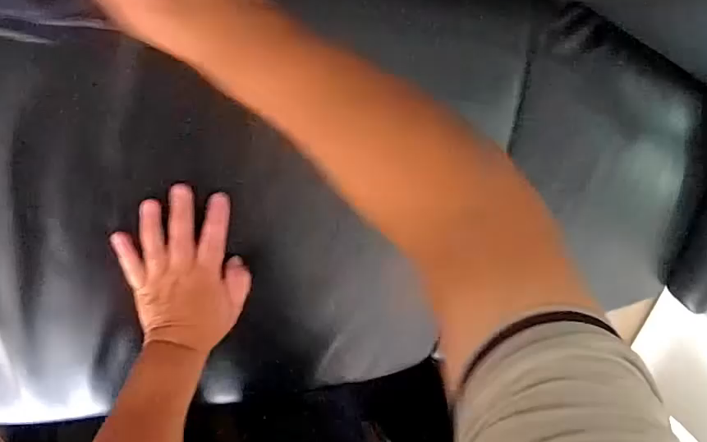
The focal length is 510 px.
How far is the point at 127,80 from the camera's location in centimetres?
34.3

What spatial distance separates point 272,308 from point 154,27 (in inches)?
14.56

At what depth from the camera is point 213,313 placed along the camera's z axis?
434 millimetres

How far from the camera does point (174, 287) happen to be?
0.417 meters

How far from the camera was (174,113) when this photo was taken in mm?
379

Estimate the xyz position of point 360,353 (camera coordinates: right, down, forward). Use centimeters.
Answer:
(1.4, 16.6, 63.3)

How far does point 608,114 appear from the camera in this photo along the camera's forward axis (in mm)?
664

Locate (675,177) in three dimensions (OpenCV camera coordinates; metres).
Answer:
(0.676, -0.083, 0.883)

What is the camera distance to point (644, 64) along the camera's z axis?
684mm

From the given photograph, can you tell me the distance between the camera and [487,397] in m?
0.207

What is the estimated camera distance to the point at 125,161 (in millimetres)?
368

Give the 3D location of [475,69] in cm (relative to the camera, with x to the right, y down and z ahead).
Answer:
(13.7, -15.7, 51.7)

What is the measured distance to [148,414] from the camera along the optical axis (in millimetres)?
347

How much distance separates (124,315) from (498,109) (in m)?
0.458
